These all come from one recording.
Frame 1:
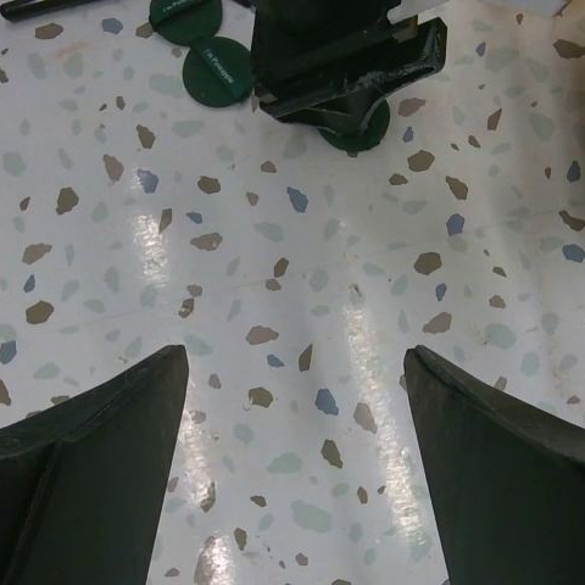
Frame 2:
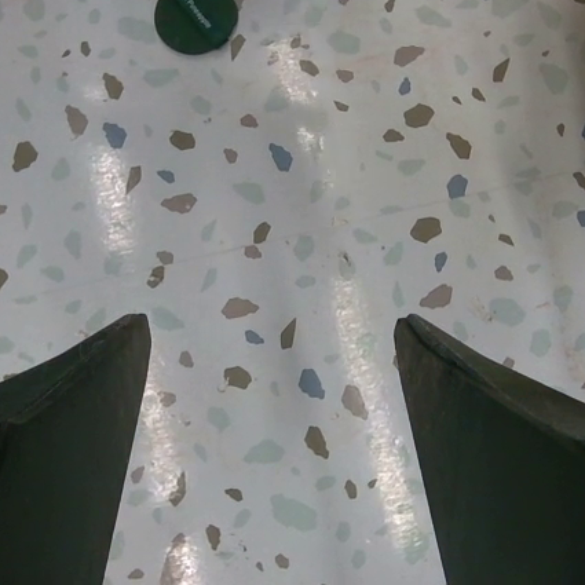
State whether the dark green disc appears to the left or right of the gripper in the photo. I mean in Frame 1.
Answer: Left
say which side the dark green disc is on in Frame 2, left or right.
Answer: Left
